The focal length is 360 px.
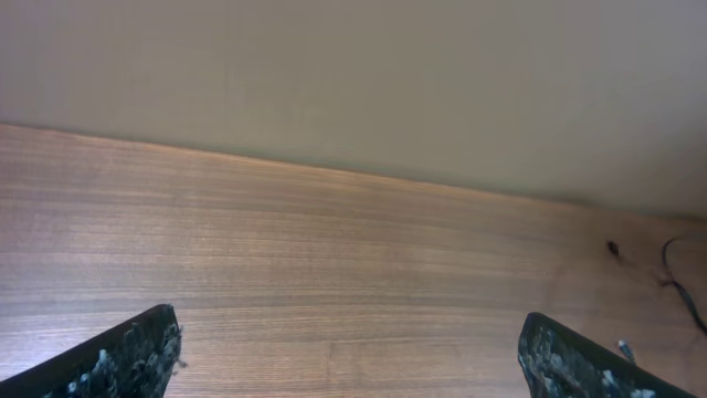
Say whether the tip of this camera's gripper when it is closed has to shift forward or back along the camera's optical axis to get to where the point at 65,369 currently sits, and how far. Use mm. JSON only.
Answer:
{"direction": "back", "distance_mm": 35}

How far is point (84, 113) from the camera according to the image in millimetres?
494

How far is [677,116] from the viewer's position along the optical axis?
22.87 inches

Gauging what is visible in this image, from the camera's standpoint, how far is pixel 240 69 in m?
0.462

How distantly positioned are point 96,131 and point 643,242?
994 millimetres

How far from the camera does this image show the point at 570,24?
445 millimetres

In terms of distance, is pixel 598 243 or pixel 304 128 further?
pixel 598 243

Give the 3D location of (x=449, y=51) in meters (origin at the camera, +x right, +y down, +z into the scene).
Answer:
(0.123, -0.193, 0.464)

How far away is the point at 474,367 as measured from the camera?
1.483 feet

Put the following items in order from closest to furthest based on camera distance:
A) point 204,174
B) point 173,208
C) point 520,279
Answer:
point 173,208, point 204,174, point 520,279

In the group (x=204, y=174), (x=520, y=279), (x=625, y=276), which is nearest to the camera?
(x=204, y=174)

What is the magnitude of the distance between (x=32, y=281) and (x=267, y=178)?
0.298 m

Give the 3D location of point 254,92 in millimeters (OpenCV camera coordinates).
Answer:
(-137, -147, 490)

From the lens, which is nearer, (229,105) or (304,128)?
(229,105)

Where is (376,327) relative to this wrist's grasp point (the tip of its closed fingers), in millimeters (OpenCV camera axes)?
(29, 127, 355)

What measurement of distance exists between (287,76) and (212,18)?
0.110 metres

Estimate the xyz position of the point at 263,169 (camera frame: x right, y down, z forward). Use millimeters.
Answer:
(-142, -47, 560)

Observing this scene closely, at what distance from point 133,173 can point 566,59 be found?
61.6cm

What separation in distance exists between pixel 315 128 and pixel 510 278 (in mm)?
383

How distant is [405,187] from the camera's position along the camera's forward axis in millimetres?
621

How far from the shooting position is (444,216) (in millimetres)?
604

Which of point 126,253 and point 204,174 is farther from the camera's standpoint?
point 204,174

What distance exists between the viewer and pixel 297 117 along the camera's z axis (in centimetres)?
52.9

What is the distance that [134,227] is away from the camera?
1.466ft

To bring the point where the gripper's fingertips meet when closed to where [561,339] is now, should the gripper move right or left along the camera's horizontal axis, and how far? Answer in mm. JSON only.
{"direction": "right", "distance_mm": 47}

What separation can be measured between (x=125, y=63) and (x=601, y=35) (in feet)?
2.001

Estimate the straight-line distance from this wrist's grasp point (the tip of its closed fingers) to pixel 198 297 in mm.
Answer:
376
